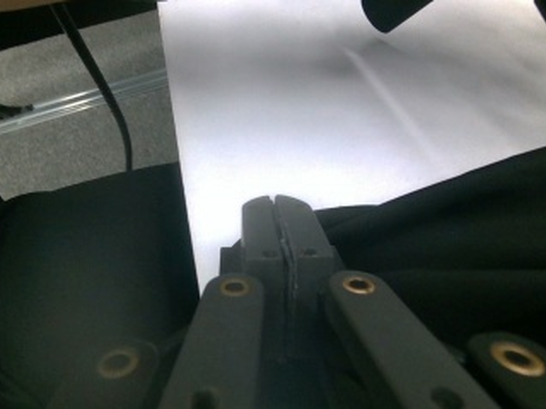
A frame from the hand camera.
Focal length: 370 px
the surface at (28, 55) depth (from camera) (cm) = 133.2
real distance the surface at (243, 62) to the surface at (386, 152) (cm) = 9.3
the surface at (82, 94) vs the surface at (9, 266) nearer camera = surface at (9, 266)
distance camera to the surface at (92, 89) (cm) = 120.4
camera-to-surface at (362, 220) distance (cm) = 12.3
